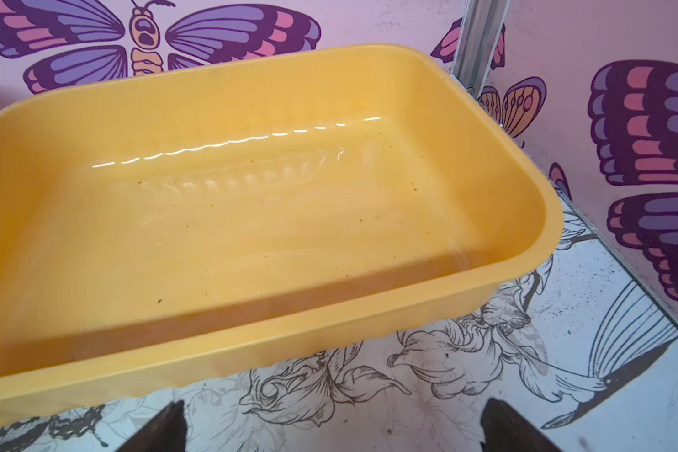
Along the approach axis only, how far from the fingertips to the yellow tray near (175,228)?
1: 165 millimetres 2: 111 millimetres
1
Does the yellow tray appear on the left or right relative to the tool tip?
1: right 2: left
2
